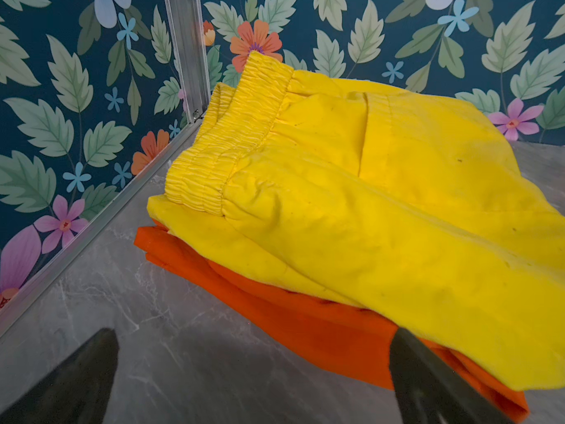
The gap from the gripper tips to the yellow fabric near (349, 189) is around 12 cm.
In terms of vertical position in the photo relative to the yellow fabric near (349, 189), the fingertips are further down.
